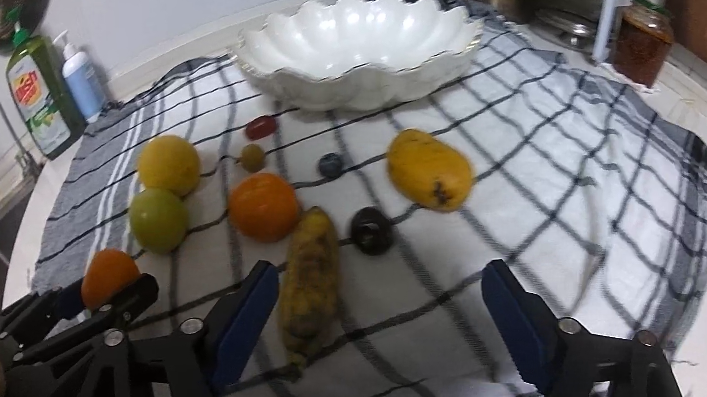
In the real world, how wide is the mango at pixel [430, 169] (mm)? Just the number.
45

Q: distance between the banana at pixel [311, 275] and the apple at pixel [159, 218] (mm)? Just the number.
120

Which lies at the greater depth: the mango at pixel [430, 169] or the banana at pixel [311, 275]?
mango

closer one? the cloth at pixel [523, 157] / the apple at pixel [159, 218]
apple

